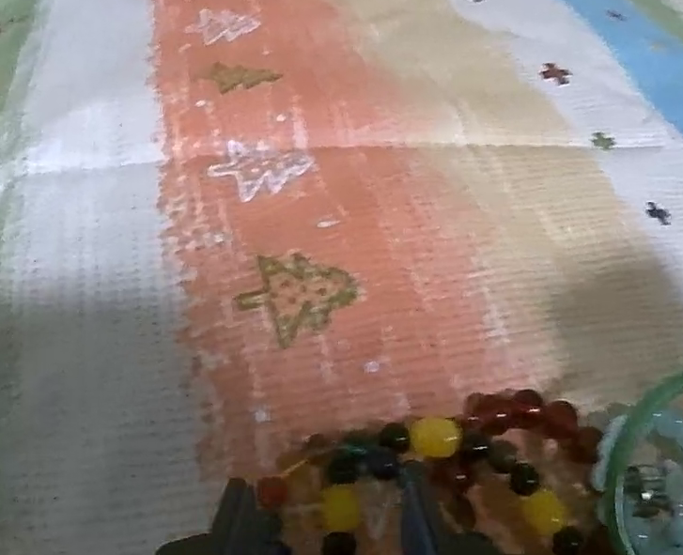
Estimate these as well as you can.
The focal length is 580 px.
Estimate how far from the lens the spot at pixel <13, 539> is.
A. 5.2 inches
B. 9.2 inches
A.
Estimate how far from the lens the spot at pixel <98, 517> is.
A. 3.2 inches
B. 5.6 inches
B.
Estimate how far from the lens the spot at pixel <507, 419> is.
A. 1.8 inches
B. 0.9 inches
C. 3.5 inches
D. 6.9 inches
D.
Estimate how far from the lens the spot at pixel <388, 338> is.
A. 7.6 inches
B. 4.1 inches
A.
